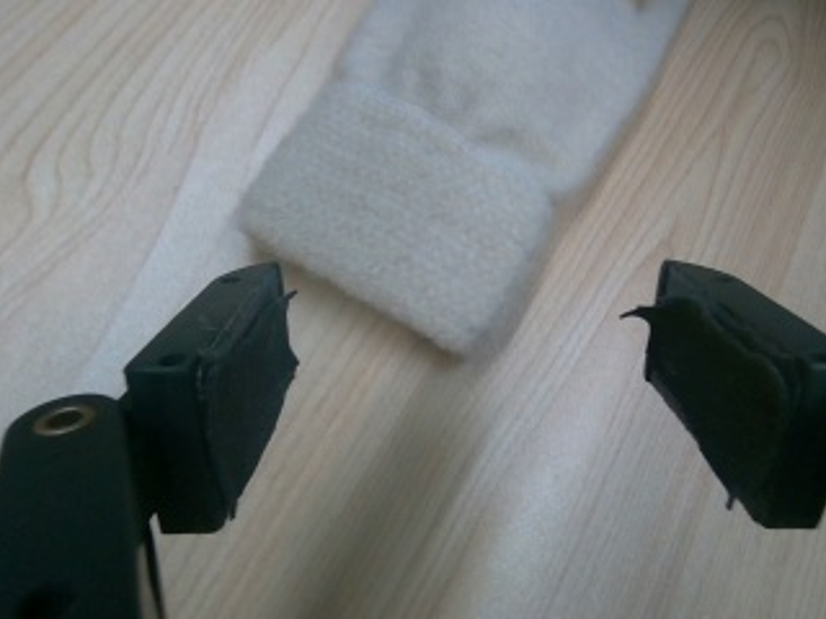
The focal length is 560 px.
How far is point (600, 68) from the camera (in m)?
0.173
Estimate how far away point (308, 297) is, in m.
0.150
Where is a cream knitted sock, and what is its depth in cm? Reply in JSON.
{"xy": [458, 130], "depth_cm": 15.1}
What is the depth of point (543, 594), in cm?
13.6
